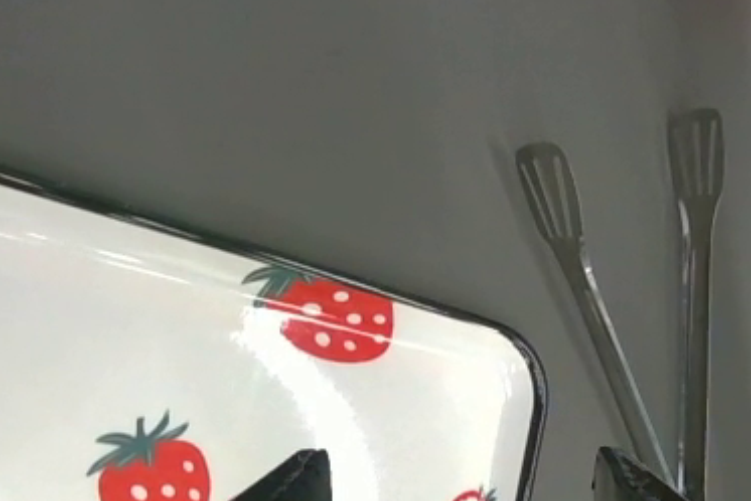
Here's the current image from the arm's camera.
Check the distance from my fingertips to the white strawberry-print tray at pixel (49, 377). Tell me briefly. 0.233 meters, roughly.
